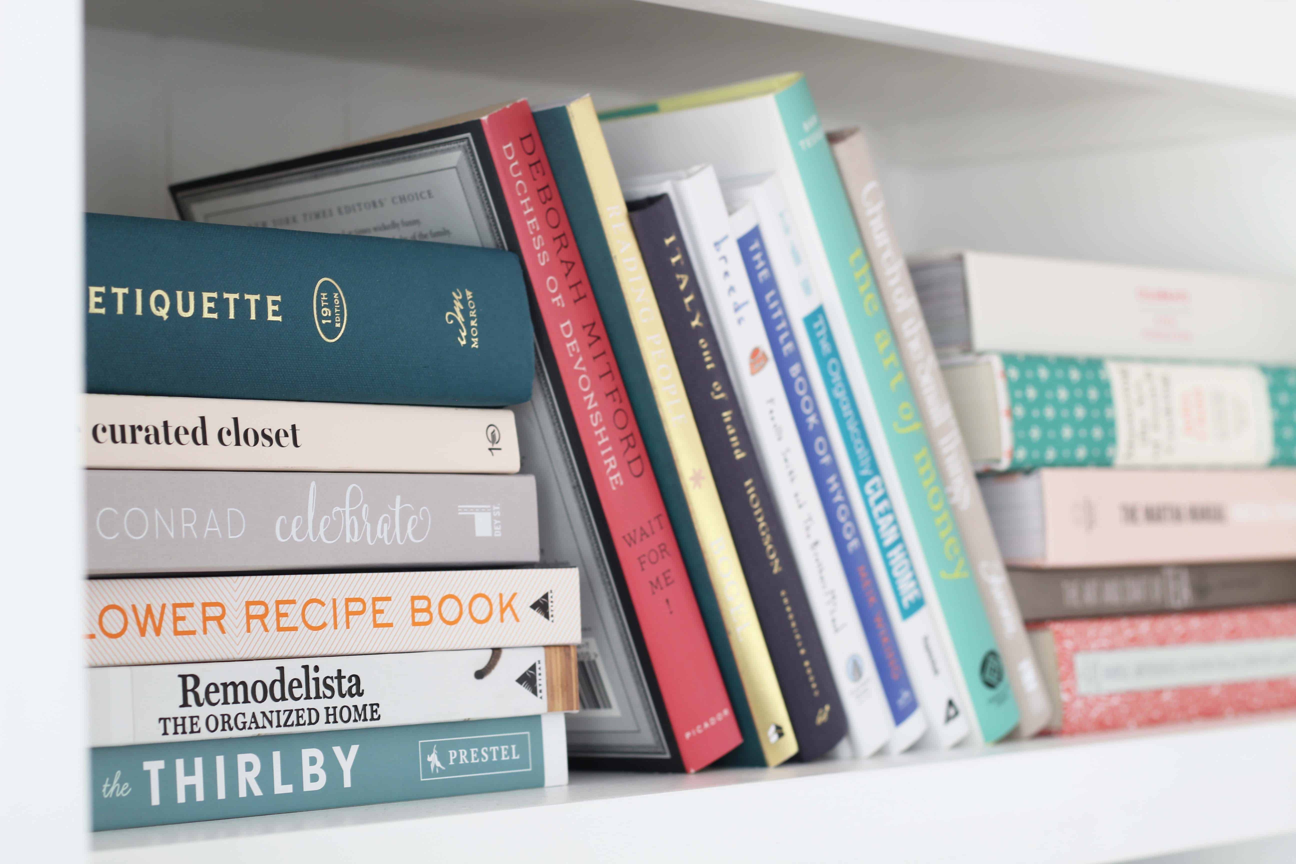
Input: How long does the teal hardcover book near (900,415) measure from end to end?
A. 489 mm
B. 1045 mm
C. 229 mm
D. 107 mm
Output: C
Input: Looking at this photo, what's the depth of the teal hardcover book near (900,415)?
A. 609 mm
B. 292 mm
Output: A
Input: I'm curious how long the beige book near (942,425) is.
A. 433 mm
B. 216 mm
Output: B
